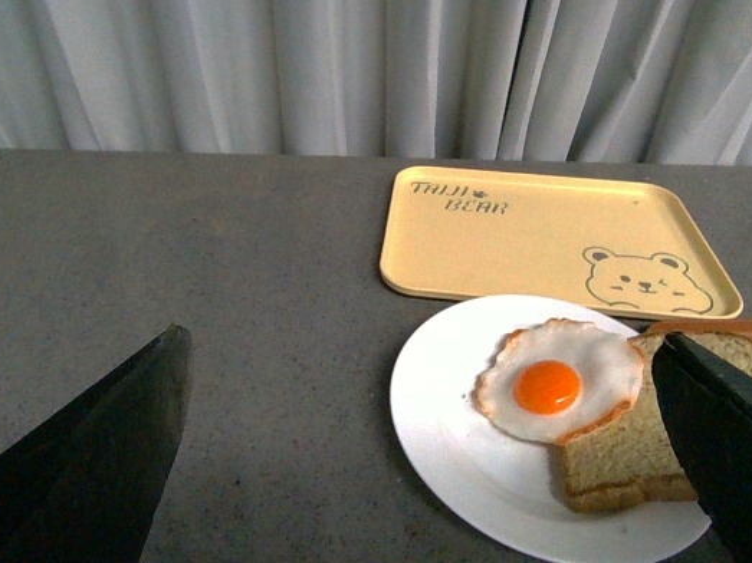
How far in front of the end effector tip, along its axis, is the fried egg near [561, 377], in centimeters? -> ~18.6cm
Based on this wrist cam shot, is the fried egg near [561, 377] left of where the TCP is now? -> nope
